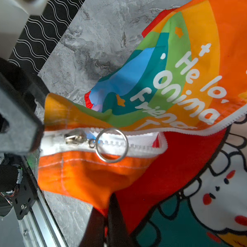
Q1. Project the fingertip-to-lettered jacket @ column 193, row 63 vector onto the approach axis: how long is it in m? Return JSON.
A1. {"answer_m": 0.132}

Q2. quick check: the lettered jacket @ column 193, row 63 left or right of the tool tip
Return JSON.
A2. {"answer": "right"}

